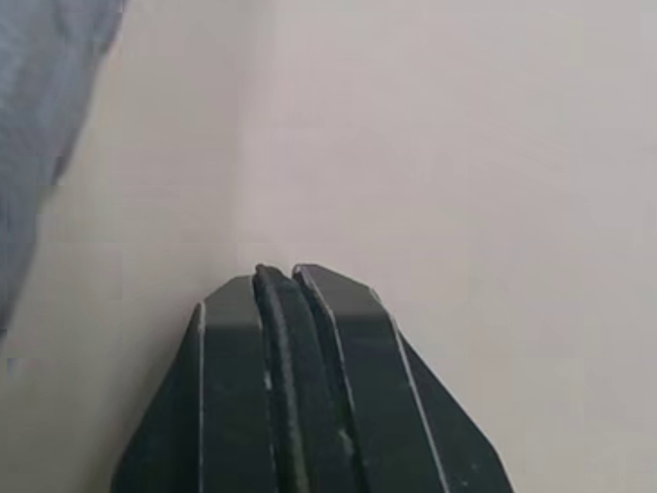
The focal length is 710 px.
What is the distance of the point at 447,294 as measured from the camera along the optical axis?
10.8 cm

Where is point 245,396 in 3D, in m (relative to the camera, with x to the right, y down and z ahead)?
(-0.008, 0.014, 0.065)

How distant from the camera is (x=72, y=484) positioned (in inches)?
3.14

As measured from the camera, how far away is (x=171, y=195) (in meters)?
0.10

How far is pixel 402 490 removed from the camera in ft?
0.20

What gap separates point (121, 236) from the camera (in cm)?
9.4

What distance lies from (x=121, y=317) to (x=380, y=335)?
0.04 m

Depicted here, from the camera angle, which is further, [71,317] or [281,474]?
[71,317]

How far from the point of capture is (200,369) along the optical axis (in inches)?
2.60

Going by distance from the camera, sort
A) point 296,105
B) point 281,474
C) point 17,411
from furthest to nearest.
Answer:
point 296,105, point 17,411, point 281,474

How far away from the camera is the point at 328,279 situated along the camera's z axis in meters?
0.08

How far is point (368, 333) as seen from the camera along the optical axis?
7.2 centimetres

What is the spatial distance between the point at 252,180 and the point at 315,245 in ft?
0.05

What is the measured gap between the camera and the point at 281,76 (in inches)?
4.77

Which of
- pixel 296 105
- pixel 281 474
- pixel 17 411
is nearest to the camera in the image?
pixel 281 474

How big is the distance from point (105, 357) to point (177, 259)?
0.057 ft

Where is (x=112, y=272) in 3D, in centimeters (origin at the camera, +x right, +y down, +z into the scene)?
(-2.8, 0.3, 9.1)

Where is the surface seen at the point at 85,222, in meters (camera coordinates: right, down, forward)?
(-0.032, -0.003, 0.090)

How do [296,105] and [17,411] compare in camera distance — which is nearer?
[17,411]

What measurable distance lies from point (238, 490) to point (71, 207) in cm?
4.7
